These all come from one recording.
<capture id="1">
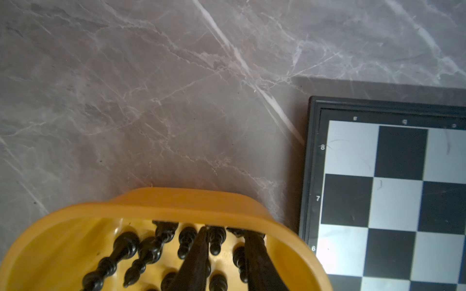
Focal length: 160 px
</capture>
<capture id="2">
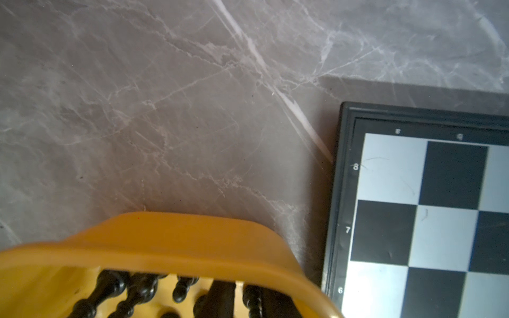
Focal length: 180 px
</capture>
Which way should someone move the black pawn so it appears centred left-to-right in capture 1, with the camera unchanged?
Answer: Right
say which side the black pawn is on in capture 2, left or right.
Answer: Left
